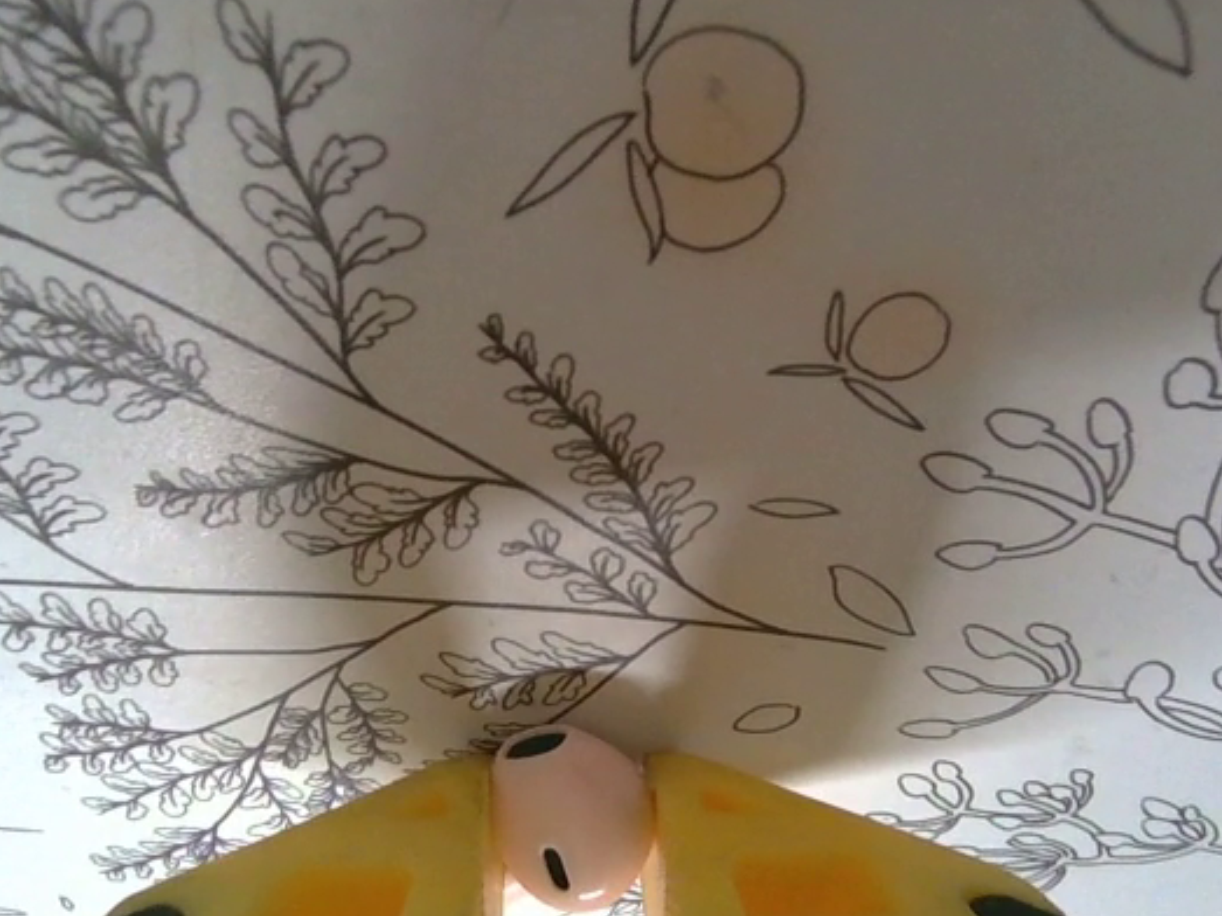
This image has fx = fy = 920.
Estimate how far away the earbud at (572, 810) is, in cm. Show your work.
Real span ≈ 1.6 cm
Endpoints: (568, 727), (577, 909)
Apparent span = √((577 - 568)² + (909 - 727)²) = 182 px
Depth = focal length × real span / apparent span = 920 × 1.6 / 182 = 8.1 cm
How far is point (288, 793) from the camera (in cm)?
9.5
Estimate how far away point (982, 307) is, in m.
0.06
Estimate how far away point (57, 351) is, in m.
0.06
